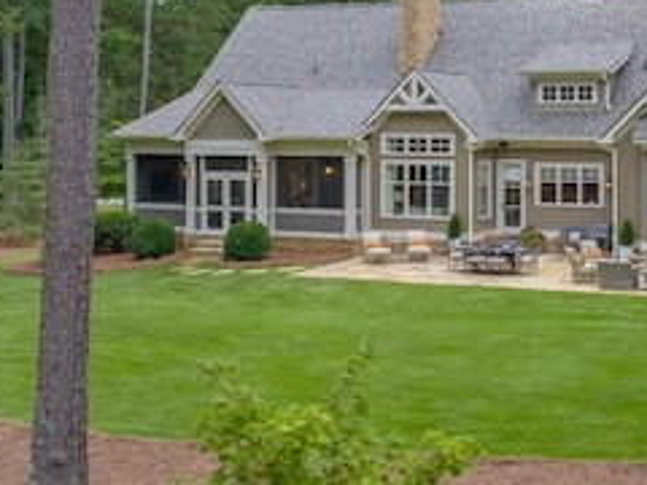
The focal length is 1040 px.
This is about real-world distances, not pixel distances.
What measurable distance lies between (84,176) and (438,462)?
3240mm

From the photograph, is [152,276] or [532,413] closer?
[532,413]

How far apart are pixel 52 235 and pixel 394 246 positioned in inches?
710

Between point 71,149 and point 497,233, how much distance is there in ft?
59.1

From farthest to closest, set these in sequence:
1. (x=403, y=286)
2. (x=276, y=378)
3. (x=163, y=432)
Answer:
(x=403, y=286), (x=276, y=378), (x=163, y=432)

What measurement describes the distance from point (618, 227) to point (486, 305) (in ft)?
19.0

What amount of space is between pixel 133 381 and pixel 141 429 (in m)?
2.15

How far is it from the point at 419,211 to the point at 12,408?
1435 centimetres

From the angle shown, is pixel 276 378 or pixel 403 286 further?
pixel 403 286

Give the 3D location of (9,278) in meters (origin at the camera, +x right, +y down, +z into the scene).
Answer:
(-6.10, 0.63, 21.78)

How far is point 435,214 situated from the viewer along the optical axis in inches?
945

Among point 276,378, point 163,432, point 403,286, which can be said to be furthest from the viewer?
point 403,286

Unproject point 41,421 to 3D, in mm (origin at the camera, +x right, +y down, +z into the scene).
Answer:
(-1652, 1041, 6686)

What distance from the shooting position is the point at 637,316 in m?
15.7

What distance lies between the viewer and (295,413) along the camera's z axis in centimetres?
426

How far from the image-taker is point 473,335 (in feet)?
47.0

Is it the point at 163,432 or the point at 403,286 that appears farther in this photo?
the point at 403,286

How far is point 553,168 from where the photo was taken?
911 inches

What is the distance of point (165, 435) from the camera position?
9.72 metres

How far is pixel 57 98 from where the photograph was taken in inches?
255

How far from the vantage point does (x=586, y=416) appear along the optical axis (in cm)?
992

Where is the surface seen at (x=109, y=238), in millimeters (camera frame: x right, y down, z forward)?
(-5024, -174, 25889)

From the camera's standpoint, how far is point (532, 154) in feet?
77.0
